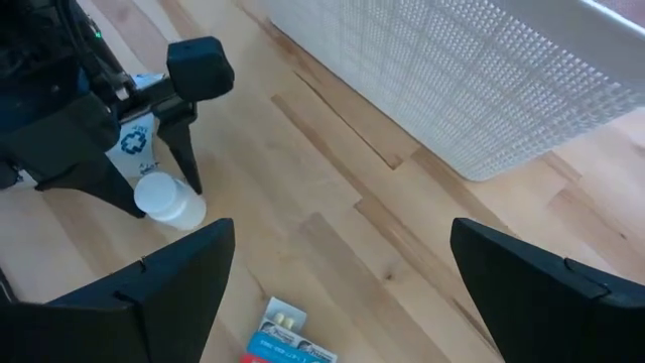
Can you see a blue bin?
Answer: No
